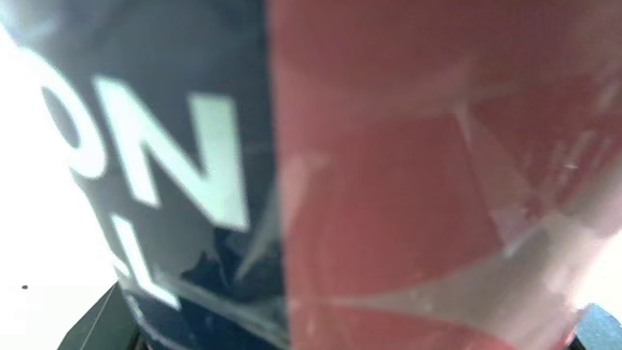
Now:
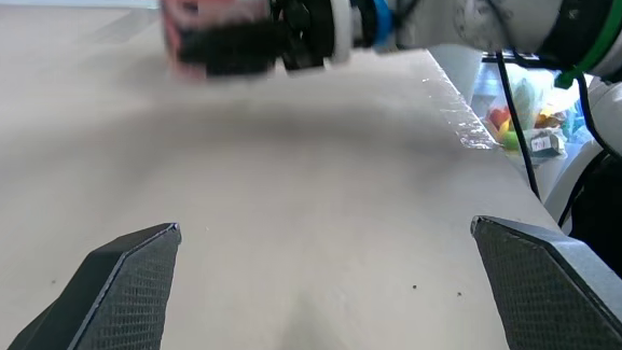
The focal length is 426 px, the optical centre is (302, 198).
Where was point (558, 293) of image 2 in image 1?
on the gripper
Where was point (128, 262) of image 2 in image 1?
on the gripper
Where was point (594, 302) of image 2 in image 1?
on the gripper
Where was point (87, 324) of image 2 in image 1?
on the gripper
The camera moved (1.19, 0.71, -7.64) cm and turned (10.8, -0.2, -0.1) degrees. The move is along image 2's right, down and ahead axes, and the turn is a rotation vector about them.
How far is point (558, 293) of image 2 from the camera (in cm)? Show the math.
In image 1: it moves with the camera, so can't triangulate
Depth ~ 7.0 cm
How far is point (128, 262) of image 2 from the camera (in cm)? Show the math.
In image 1: it moves with the camera, so can't triangulate
Depth ~ 7.5 cm
